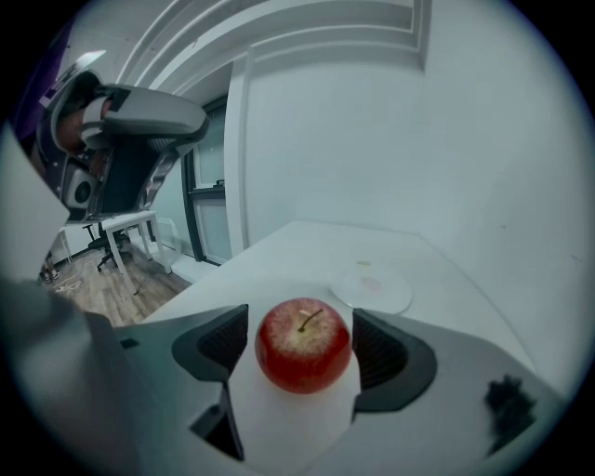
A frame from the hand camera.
- lens-to-spot at pixel (x=284, y=197) distance (millimetres): 701
- viewer distance to the spot at pixel (x=257, y=229) (millimetres): 816
- the apple at (x=304, y=345) distance to camera (millimetres): 66
- nearer the camera, the plate at (x=372, y=287) or the spot at pixel (x=405, y=174): plate at (x=372, y=287)
- the spot at pixel (x=218, y=133) depth from viewpoint (millimetres): 985
